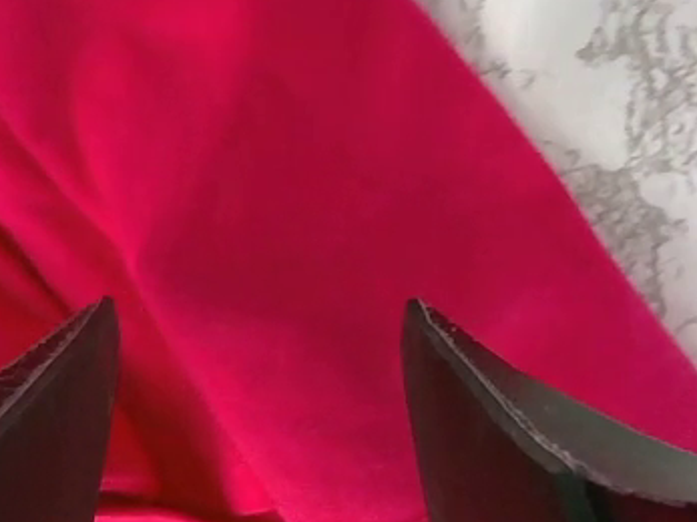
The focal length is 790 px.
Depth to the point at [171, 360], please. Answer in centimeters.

18.7

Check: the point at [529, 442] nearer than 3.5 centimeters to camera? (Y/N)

N

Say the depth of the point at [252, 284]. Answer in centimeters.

16.8

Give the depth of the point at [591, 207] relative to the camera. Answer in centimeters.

19.0

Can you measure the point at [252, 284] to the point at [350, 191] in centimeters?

2.9

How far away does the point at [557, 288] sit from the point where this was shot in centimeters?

18.6

